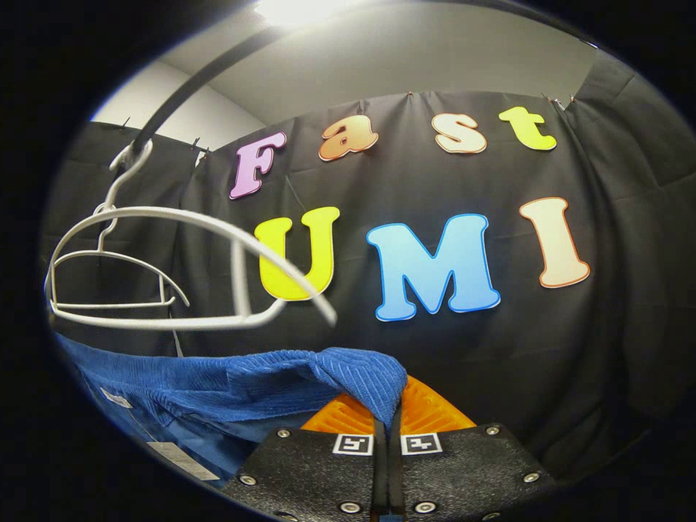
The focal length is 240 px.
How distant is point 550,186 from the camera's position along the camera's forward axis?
0.472 meters

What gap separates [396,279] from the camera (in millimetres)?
600

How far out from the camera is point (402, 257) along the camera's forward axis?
23.80 inches

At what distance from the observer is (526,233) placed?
0.492m

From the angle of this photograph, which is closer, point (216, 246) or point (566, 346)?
point (566, 346)

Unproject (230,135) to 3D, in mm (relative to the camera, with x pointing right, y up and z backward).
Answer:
(-1315, 1464, -1869)

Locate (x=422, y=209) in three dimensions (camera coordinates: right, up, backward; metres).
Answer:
(0.203, 0.166, -0.609)

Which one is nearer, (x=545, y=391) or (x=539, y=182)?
(x=545, y=391)

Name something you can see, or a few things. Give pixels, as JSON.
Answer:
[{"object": "white tags", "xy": [173, 456]}, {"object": "blue garment", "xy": [233, 388]}]

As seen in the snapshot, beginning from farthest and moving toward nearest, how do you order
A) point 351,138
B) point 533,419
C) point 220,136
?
point 220,136, point 351,138, point 533,419

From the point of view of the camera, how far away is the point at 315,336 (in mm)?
641

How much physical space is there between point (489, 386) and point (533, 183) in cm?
68.9

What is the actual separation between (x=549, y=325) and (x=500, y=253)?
274mm

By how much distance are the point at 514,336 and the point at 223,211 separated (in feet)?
3.735

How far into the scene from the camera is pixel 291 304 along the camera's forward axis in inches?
26.81

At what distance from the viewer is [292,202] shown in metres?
0.753

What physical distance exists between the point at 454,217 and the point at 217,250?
851mm

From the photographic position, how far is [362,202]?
0.672m
